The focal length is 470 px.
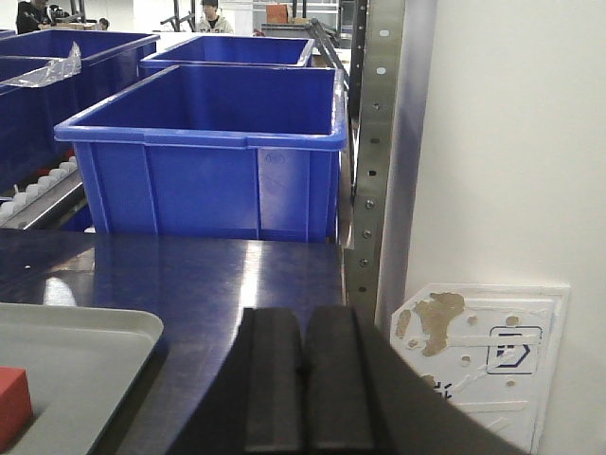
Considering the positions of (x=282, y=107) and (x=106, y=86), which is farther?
(x=106, y=86)

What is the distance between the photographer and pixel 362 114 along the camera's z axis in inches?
26.24

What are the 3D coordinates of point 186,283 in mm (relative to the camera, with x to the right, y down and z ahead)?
(-119, 71, 473)

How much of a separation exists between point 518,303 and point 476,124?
0.326m

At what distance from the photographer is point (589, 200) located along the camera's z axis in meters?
0.768

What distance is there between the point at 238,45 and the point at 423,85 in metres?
0.751

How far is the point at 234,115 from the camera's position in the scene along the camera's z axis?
962 millimetres

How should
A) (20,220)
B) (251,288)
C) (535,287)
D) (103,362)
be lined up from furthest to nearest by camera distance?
(535,287)
(20,220)
(251,288)
(103,362)

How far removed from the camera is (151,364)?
1.161 feet

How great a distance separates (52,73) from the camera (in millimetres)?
777

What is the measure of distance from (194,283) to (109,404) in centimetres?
17.3

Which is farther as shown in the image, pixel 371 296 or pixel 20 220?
pixel 371 296

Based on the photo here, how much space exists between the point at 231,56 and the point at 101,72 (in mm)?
414

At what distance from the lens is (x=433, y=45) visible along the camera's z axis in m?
0.704

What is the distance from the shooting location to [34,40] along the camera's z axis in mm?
1278

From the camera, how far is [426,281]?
81.8 cm

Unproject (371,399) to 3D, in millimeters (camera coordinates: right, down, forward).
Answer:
(11, 31, 78)

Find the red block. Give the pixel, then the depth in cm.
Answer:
[11, 407], 27.4 cm
